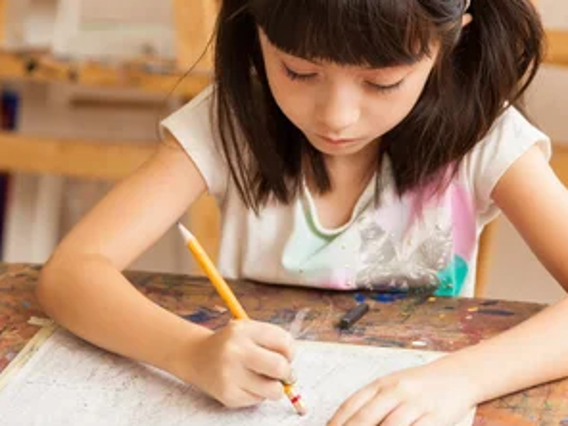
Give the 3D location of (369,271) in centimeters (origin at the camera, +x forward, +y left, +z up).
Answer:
(146, -10, -7)

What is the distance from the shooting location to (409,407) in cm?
102

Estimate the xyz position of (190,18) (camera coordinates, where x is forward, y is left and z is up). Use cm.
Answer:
(210, 15, 32)

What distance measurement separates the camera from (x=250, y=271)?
1.49 m

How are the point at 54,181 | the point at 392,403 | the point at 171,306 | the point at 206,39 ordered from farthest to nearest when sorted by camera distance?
the point at 54,181
the point at 206,39
the point at 171,306
the point at 392,403

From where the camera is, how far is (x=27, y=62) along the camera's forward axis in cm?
215

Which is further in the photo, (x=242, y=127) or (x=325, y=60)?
(x=242, y=127)

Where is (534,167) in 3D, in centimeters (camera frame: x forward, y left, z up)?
(139, -27, 5)

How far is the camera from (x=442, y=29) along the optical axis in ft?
4.02

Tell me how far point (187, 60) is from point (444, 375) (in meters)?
1.15

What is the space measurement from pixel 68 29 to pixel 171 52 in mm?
192

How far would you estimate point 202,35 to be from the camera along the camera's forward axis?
2097 mm

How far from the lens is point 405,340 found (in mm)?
1191

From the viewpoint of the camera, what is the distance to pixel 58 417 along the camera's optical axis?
1064 millimetres

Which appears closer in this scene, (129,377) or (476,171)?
(129,377)

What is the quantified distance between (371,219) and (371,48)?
13.4 inches

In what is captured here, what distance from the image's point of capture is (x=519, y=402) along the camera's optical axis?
3.52 feet

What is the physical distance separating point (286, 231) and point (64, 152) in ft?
2.72

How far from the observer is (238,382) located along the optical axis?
1.07 meters

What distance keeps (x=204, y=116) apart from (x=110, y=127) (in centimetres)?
113

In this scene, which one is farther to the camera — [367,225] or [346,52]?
[367,225]

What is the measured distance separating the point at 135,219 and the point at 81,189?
4.25ft

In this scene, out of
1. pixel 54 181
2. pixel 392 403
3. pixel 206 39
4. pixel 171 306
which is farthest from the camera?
pixel 54 181
